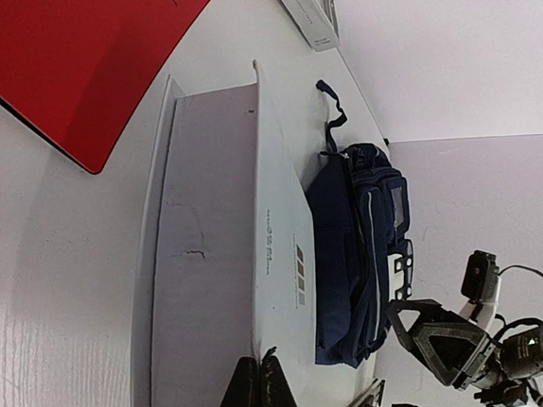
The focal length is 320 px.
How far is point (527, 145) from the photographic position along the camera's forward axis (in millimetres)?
770

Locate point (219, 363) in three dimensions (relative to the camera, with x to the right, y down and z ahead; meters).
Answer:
(-0.017, 0.052, 0.095)

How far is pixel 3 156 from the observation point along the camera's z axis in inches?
4.64

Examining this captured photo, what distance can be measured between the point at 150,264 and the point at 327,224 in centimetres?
28.0

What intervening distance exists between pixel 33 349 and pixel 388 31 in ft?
2.337

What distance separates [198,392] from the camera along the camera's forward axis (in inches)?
3.68

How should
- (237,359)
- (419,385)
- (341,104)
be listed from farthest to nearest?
(419,385) → (341,104) → (237,359)

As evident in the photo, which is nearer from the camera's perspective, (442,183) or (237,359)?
(237,359)

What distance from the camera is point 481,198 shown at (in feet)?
2.677

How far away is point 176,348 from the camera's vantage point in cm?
9.9

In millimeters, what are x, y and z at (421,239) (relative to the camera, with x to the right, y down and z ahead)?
(445, 106, 882)

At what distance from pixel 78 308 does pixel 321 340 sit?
289 mm

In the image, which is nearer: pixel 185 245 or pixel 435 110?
pixel 185 245

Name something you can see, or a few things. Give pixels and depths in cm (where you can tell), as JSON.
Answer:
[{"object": "white book", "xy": [280, 220]}, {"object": "student bag", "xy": [356, 248], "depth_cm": 35.8}]

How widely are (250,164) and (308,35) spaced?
1.288 feet

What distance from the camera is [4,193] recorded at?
11.9cm

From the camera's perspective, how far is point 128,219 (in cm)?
18.6

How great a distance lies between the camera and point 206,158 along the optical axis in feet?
0.389
